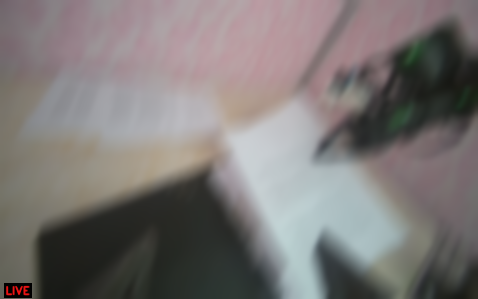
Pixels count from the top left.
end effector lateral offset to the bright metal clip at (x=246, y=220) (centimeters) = 2.7 to the right
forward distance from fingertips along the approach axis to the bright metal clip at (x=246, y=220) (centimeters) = 17.0
